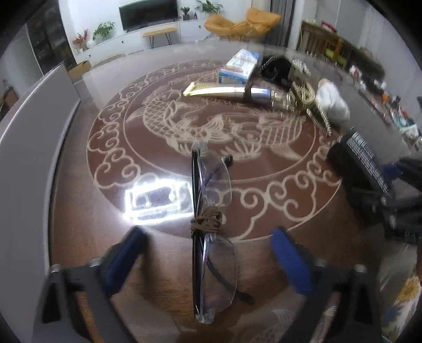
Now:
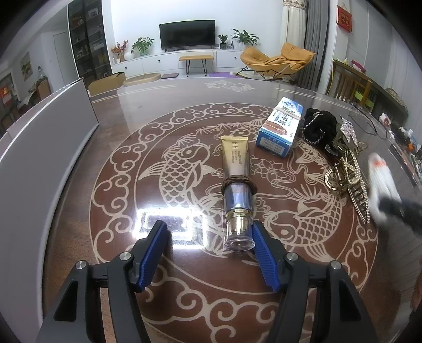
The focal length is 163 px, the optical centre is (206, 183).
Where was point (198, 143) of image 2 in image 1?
[171, 90]
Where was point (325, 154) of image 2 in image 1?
[283, 88]
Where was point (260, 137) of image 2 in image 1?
[221, 76]
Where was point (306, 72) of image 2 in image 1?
[274, 34]
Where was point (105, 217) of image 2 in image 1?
[101, 155]
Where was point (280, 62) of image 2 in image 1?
[245, 25]
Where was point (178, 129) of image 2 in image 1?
[152, 84]
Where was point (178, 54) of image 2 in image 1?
[141, 32]
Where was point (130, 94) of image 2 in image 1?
[106, 70]
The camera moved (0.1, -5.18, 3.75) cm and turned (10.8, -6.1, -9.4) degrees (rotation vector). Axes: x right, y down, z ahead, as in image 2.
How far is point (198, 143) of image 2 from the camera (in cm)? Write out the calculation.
Match in image 1: (171, 90)
Lens distortion: too large to triangulate
Depth ≈ 19.6 cm
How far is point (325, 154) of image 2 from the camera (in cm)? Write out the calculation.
Match in image 1: (283, 88)
Lens distortion: too large to triangulate
Depth ≈ 18.7 cm
